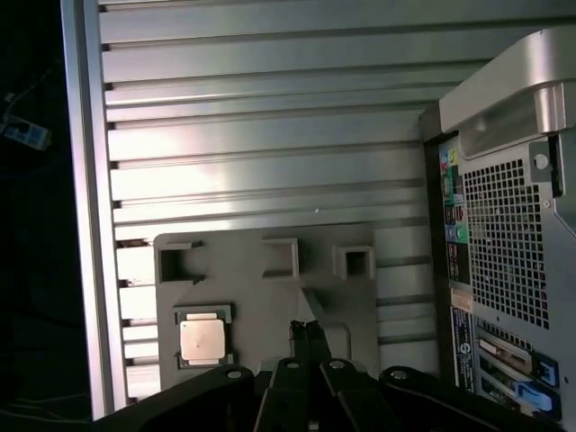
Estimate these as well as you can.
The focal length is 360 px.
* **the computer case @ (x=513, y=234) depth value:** 249 millimetres
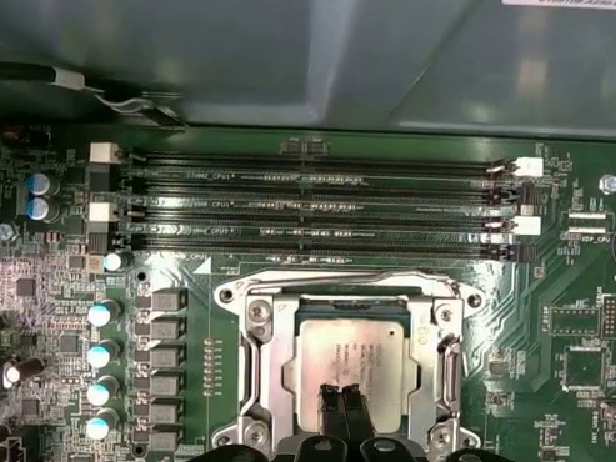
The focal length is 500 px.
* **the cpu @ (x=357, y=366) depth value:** 182 millimetres
